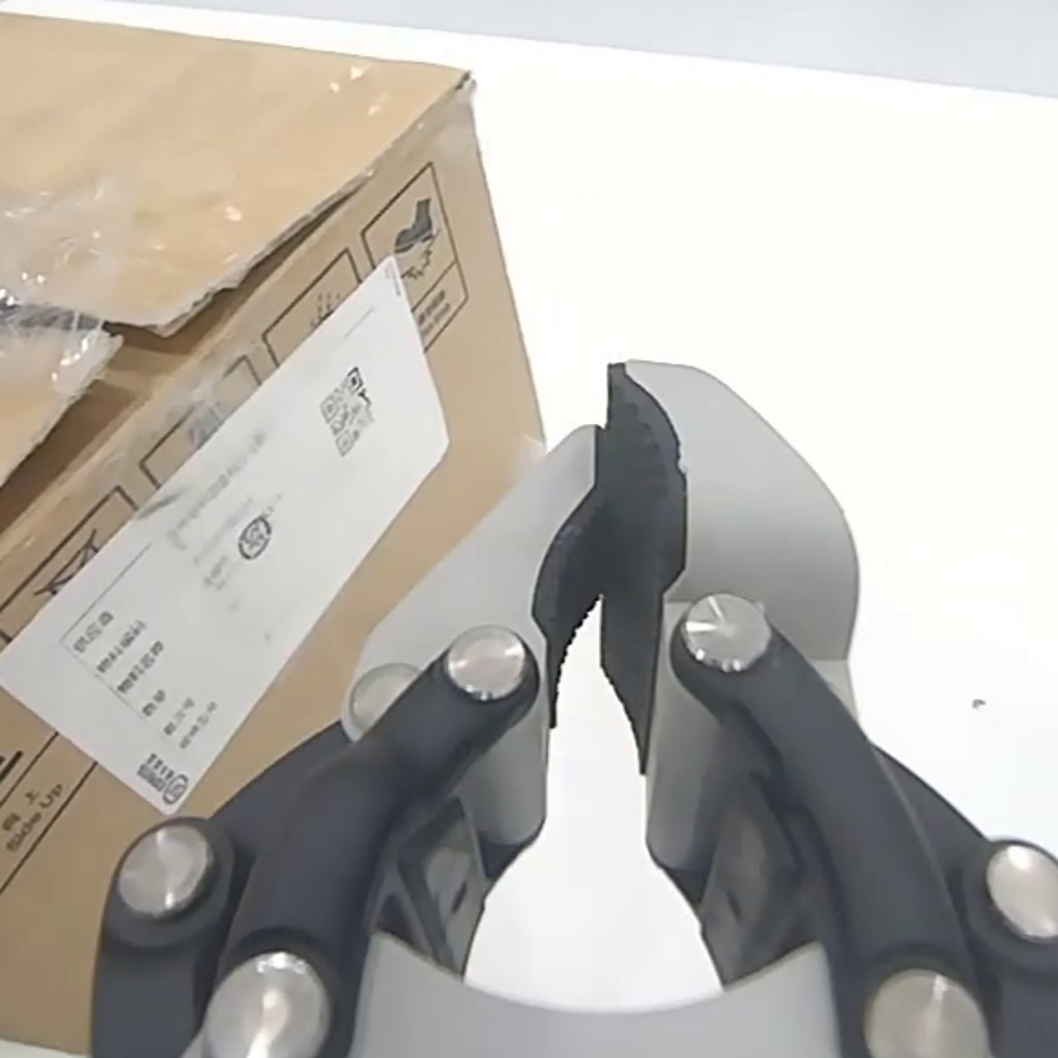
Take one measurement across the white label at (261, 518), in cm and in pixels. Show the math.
True span: about 12.0 cm
Edges: (77, 745), (416, 328)
Apparent span = sqrt((416 - 77)^2 + (745 - 328)^2) = 537 px
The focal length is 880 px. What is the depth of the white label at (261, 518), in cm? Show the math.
Depth = focal length * true span / apparent span = 880 * 12.0 / 537 = 19.7 cm
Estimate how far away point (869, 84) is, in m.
0.513
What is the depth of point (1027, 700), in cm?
27.8
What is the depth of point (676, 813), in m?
0.093
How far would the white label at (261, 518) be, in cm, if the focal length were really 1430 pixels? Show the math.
Depth = focal length * true span / apparent span = 1430 * 12.0 / 537 = 32.0 cm
